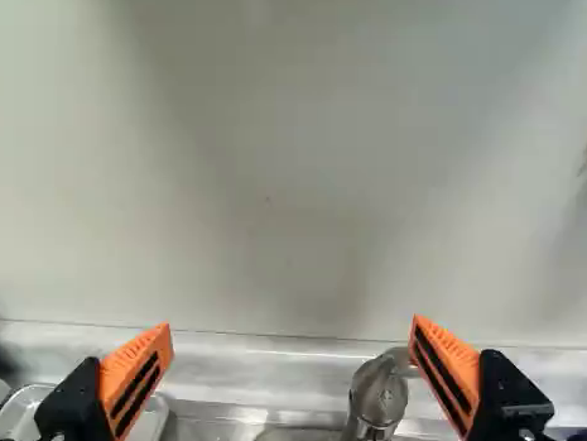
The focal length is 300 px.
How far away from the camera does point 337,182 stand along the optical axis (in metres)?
0.25

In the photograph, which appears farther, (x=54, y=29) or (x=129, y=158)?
(x=129, y=158)

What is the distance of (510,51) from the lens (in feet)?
0.64

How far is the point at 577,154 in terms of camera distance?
22.7 cm

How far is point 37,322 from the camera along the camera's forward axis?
1.326 feet

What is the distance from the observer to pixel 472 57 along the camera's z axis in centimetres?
20.0

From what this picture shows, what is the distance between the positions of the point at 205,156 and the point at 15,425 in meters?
0.47

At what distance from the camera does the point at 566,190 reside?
9.56 inches

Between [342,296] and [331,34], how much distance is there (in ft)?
0.78

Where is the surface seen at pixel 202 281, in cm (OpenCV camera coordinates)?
(-10.2, 6.9, 33.2)

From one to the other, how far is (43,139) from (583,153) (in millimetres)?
415

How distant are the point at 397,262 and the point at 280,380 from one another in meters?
0.23

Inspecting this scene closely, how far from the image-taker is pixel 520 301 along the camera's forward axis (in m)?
0.32

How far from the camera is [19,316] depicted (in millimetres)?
402

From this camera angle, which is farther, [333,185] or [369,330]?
[369,330]

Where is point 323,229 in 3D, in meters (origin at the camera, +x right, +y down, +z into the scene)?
(0.028, 0.009, 0.280)

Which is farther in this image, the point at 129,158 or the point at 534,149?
the point at 129,158

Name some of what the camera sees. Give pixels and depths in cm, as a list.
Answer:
- white wall (253,172): 25.3 cm
